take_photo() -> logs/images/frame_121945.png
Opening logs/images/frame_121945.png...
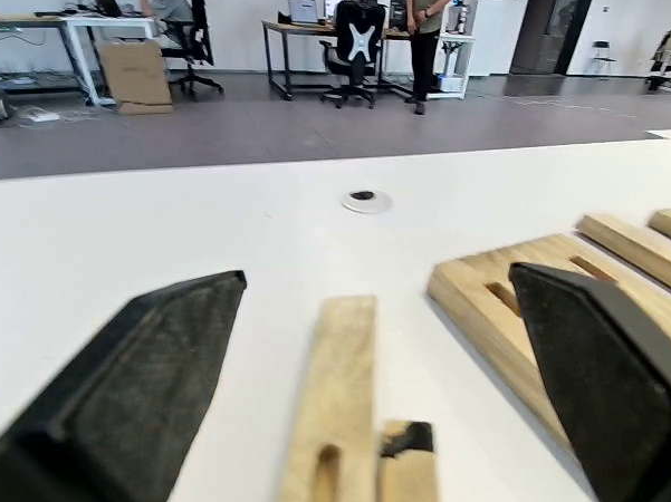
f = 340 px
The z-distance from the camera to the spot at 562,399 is 0.069 metres.
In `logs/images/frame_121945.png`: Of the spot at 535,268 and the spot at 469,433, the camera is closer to the spot at 535,268.
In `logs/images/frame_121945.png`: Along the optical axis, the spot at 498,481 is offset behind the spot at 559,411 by 0.088 metres.
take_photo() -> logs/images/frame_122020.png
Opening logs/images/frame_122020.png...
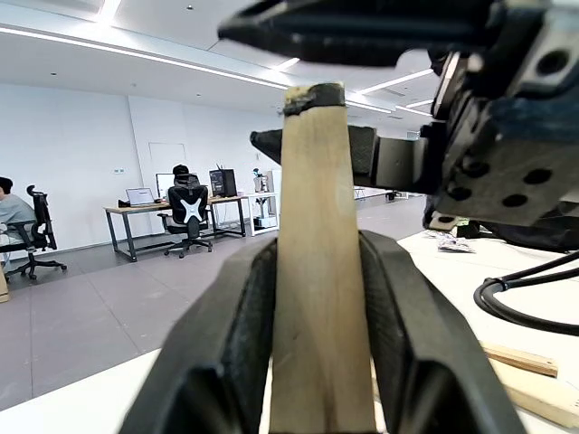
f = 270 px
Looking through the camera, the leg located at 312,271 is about 0.083 metres away.
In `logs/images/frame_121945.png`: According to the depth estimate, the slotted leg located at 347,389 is 0.173 metres from the camera.
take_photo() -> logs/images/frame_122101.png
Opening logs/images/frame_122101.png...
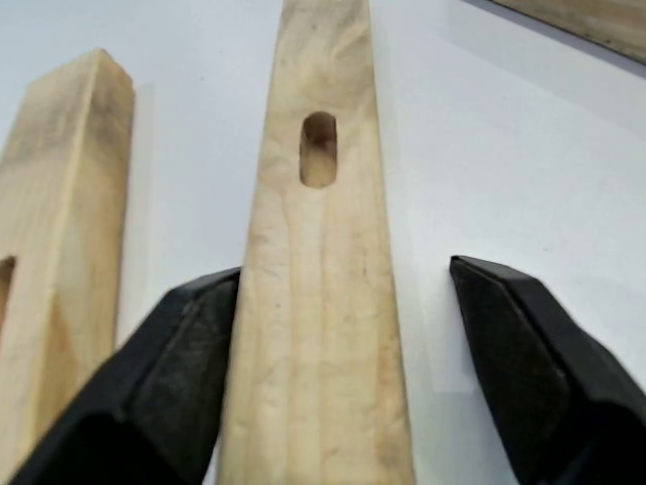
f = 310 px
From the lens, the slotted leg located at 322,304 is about 0.072 metres away.
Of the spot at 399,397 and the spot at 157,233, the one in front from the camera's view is the spot at 399,397.
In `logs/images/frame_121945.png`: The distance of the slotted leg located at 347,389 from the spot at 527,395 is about 0.103 metres.
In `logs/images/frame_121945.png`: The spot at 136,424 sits 0.058 metres from the camera.
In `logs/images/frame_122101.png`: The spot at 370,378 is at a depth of 0.064 metres.
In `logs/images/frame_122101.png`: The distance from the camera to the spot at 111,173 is 0.134 metres.
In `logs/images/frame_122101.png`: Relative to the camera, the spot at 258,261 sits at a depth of 0.080 metres.
